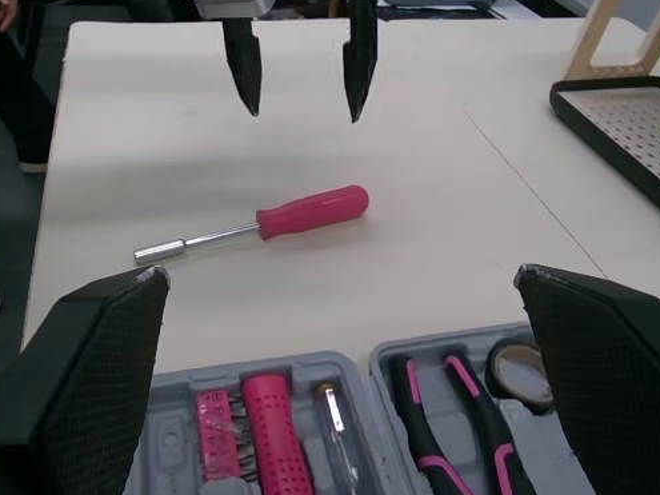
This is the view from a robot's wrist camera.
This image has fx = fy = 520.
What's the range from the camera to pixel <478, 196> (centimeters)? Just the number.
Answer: 43.5
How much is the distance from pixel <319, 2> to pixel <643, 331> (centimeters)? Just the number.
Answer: 27.1
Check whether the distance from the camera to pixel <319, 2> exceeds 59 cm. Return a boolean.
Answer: false
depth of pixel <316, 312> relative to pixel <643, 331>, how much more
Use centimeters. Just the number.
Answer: 25.8
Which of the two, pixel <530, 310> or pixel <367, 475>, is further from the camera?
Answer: pixel <367, 475>
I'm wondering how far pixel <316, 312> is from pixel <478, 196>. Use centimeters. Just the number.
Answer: 18.8
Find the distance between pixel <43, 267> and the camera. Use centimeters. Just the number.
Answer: 32.6
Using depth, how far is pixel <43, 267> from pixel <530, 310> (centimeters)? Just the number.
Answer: 31.6
